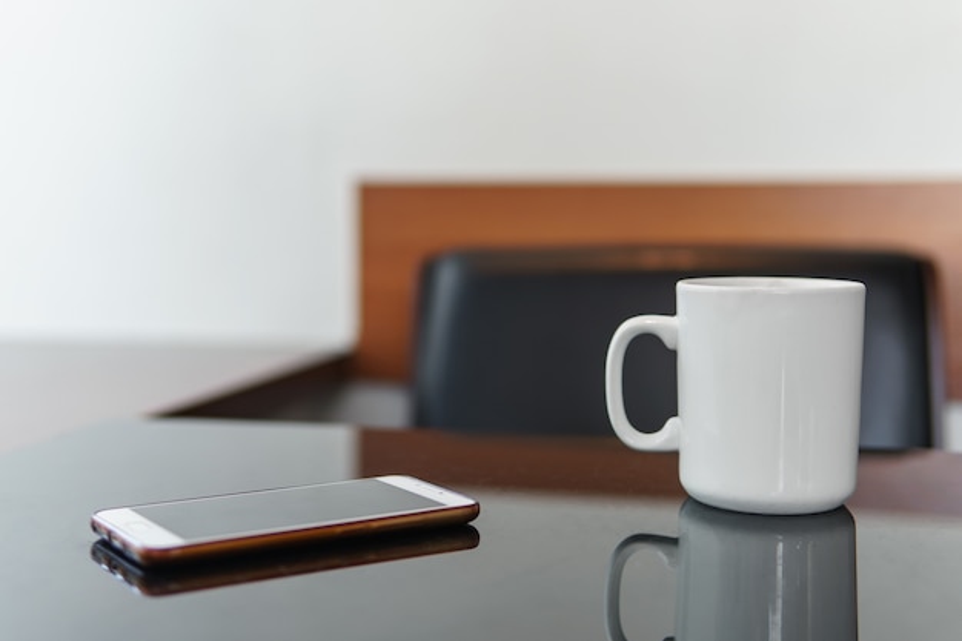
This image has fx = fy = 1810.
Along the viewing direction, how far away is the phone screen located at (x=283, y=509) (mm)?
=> 737 mm.
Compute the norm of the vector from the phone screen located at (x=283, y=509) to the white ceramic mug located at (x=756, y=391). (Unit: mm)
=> 202 mm.
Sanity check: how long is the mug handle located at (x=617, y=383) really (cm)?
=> 5.9 cm.
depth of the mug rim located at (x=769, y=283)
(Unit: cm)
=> 81.9 cm.
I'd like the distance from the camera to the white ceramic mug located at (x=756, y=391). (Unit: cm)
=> 75.3 cm.
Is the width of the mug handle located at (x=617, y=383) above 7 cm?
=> No.
